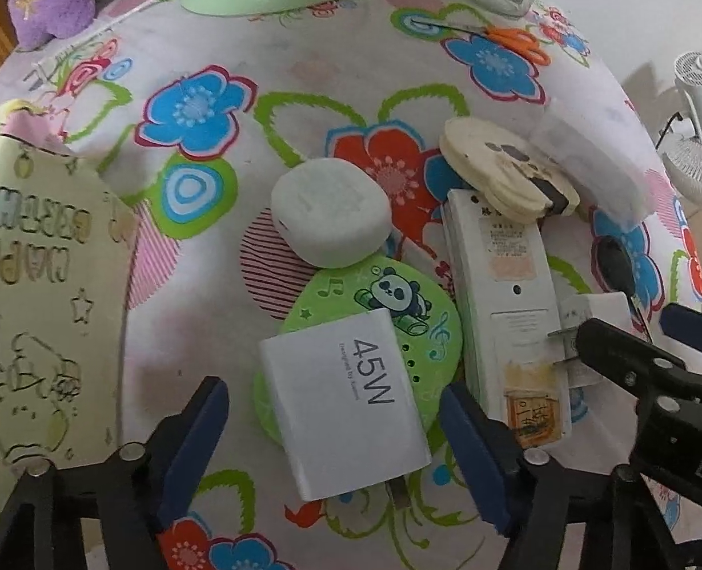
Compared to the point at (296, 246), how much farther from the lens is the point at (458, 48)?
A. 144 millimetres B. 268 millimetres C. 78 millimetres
C
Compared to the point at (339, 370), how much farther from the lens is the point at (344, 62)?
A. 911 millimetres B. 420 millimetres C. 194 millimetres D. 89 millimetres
D
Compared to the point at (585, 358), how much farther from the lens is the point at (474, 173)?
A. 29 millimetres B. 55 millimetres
A
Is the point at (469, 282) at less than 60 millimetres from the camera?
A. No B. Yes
A
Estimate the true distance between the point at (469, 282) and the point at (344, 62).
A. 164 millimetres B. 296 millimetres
A
